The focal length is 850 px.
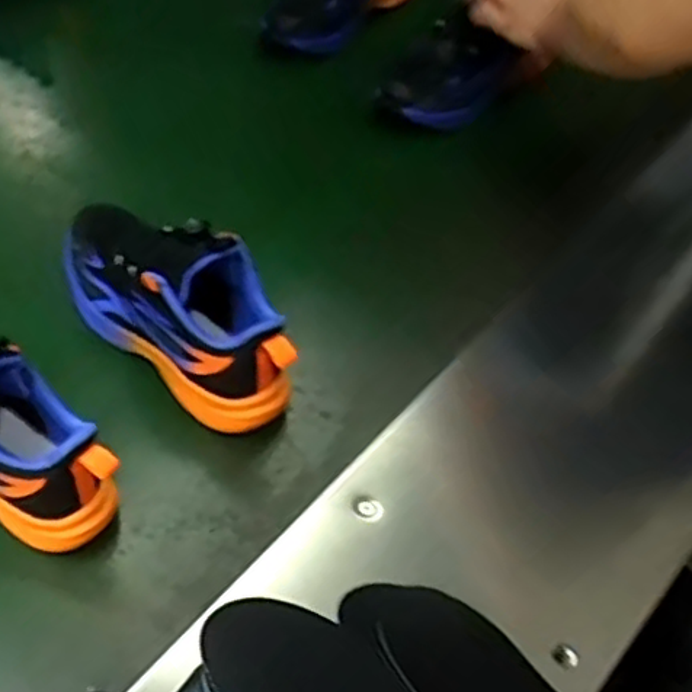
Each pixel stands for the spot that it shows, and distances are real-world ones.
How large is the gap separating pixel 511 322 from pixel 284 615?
3.285 ft

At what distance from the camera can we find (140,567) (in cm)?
61.2

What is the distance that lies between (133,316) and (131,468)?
130 millimetres

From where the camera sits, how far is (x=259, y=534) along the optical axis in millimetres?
658

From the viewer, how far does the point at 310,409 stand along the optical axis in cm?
74.5

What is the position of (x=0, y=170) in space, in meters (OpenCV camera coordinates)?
(-0.434, -0.214, 1.049)

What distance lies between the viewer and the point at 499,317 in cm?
142.1

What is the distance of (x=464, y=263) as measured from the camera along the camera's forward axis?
1358 millimetres

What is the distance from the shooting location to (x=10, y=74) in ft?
3.37

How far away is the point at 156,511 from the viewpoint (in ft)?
2.14

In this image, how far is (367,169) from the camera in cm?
131.7

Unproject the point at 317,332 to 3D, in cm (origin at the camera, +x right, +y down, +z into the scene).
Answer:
(-6.2, -1.5, 157.8)

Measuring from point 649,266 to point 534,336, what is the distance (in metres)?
0.25

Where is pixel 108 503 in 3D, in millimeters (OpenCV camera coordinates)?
(-182, 121, 615)

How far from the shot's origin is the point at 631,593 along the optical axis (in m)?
1.02

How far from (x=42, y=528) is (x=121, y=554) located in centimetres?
6.4
